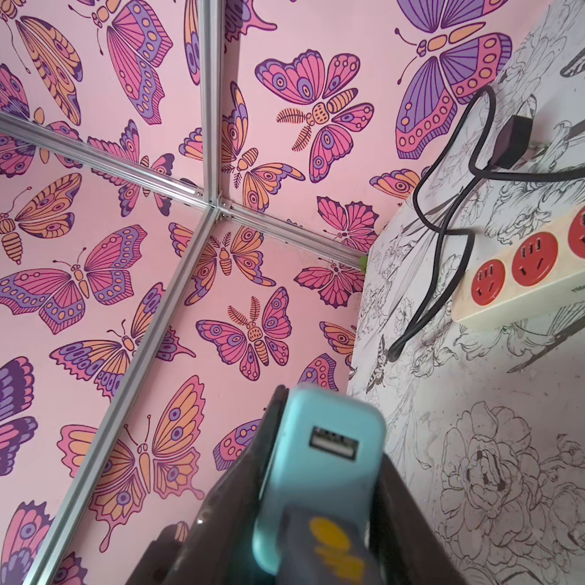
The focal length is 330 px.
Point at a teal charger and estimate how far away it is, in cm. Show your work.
Pixel: (326, 456)
Edge pixels: (266, 473), (372, 497)
Span in pixels = sqrt((372 - 266)**2 + (497 - 473)**2) = 109 px
Actual span ~ 2.7 cm
Depth = focal length * actual span / span in pixels = 330 * 2.7 / 109 = 8.2 cm
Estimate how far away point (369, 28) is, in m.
0.46
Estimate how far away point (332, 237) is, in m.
0.83
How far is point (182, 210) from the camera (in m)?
0.80
